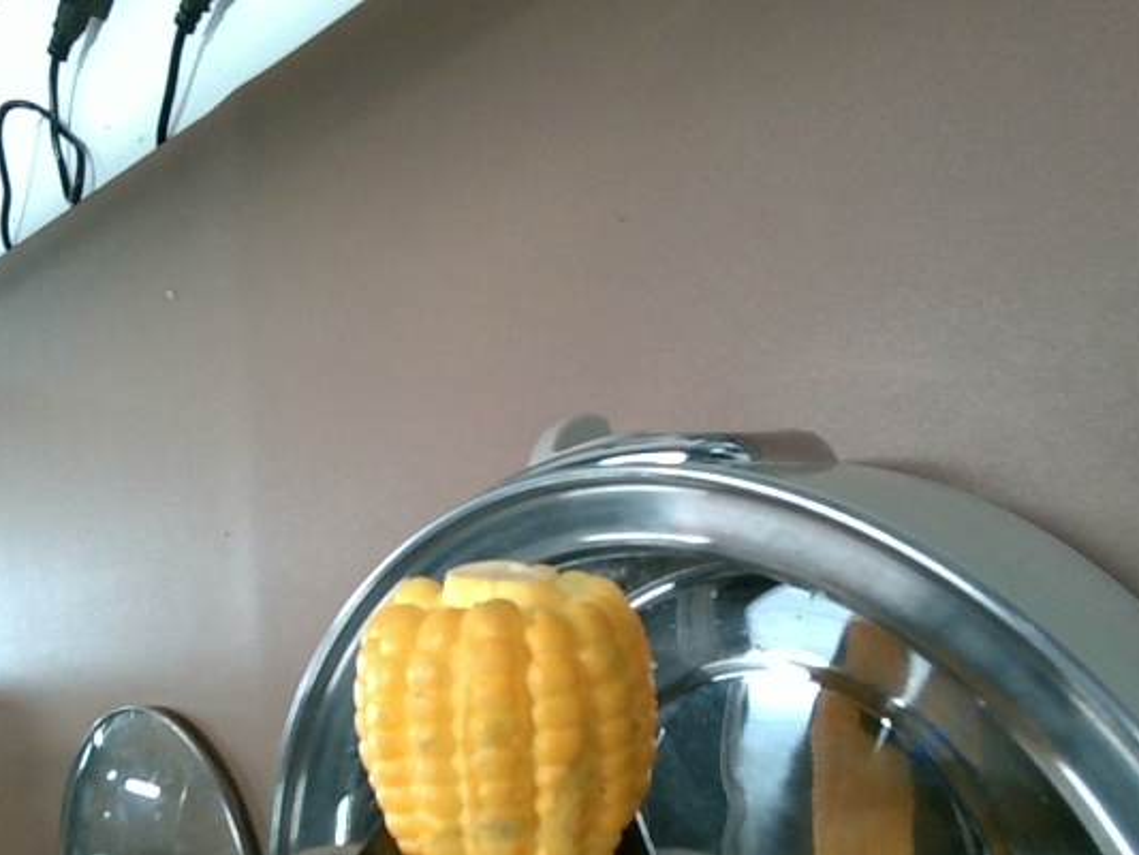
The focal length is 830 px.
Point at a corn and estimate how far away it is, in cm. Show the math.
Position in the image: (503, 682)
Opposite edges: (375, 793), (644, 793)
Apparent size = 644 - 375 = 269 px
Real size: about 4.0 cm
Depth = focal length * real size / apparent size = 830 * 4.0 / 269 = 12.3 cm
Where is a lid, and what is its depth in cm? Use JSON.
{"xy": [984, 657], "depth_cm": 13.5}
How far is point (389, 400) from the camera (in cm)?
41.3
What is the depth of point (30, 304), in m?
0.66
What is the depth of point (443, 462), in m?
0.39
